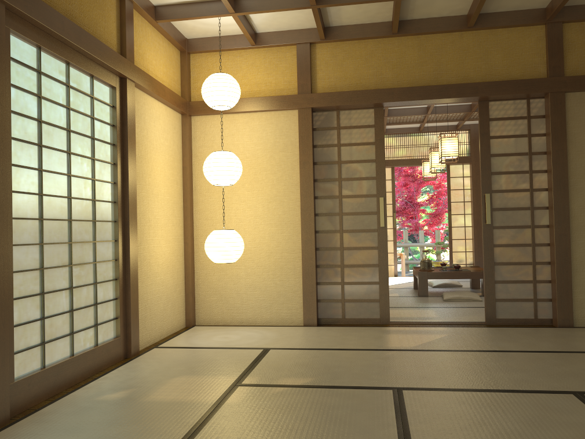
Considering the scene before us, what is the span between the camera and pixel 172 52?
5212mm

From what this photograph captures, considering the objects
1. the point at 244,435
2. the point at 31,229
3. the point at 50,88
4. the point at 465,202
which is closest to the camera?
the point at 244,435

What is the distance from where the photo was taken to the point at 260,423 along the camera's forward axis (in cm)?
258

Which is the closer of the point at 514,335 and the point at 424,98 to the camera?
the point at 514,335

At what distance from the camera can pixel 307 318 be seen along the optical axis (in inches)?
205

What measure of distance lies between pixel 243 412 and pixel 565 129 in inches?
158

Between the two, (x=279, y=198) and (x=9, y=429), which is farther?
(x=279, y=198)

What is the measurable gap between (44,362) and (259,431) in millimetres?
1478

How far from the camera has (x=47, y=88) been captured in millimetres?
3206

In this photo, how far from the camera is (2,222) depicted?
2.69 metres

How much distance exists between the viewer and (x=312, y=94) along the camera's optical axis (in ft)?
17.2

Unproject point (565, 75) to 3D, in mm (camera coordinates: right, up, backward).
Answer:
(2610, 1384, -4924)

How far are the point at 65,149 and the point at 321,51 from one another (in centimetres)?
292

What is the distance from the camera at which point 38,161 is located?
3103 mm

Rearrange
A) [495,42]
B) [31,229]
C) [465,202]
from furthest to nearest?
[465,202]
[495,42]
[31,229]

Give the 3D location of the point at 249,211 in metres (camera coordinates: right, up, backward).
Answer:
(-0.45, 0.08, -5.38)

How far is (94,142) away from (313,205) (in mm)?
2268

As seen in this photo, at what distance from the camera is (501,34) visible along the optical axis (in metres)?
5.02

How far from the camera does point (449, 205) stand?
1034cm

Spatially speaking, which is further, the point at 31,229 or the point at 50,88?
the point at 50,88

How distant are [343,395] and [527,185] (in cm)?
322

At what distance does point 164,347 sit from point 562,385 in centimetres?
299

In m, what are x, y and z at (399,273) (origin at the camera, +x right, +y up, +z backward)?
(2.56, -1.30, -12.31)
